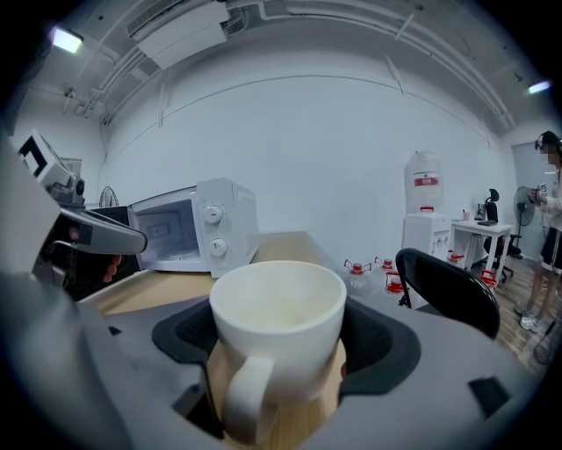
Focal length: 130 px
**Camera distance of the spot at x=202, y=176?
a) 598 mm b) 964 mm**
b)

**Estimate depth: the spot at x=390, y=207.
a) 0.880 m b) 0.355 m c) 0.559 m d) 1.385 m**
a)

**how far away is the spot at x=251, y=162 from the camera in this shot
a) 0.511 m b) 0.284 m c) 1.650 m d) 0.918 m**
d)

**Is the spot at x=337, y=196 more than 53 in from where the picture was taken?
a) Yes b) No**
b)

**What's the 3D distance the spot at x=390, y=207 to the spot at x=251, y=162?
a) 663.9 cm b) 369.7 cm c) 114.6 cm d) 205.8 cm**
c)

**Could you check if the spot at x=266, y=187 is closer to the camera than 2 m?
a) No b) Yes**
b)

